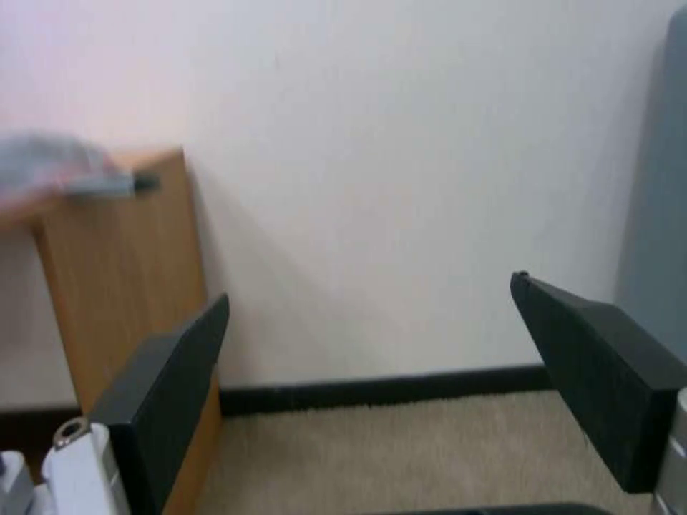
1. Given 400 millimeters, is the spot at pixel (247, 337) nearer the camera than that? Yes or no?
no
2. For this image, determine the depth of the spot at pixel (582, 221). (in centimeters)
68.9 centimeters
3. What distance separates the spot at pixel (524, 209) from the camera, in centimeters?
67.9 centimeters
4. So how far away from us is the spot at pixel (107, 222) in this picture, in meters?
0.406 meters
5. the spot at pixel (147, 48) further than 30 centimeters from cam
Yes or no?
yes
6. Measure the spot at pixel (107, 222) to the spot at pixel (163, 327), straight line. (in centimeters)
16.5 centimeters
